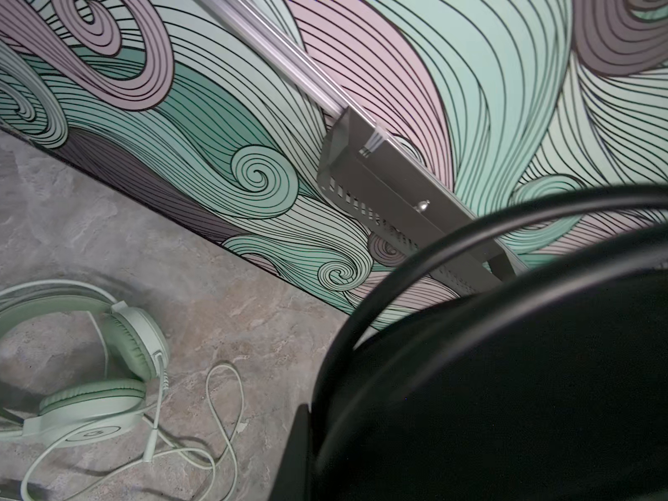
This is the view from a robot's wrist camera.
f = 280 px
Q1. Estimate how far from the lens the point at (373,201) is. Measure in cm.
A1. 36.0 centimeters

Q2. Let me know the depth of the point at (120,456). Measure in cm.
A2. 34.7 centimeters

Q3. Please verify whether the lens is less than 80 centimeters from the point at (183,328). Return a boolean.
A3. true

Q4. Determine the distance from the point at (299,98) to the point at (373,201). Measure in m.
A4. 0.207 meters

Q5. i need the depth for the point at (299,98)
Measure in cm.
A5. 43.7 centimeters

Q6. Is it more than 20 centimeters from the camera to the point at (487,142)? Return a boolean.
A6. true

